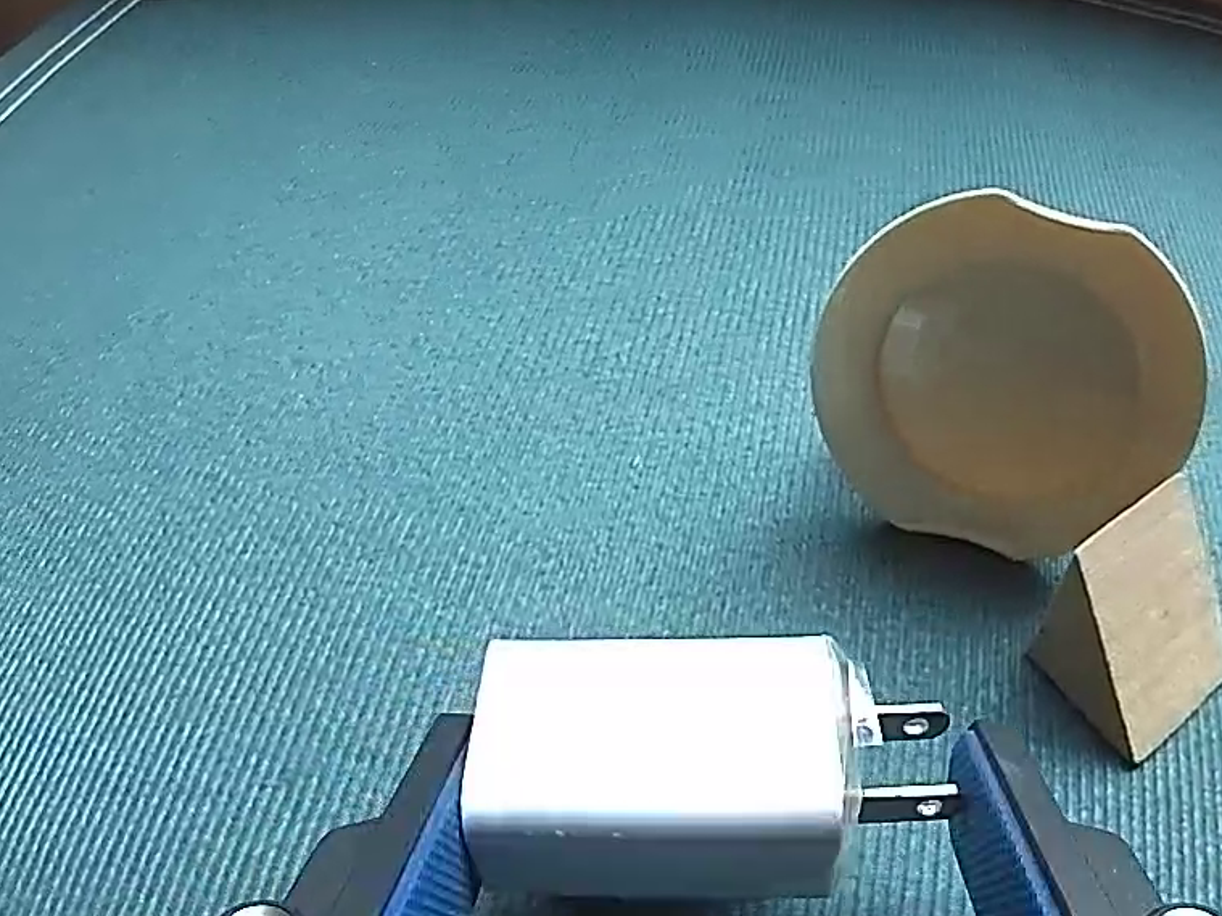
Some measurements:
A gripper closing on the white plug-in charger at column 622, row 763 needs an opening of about 30 millimetres.
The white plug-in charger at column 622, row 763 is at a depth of 105 millimetres.
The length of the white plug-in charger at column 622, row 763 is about 43 millimetres.
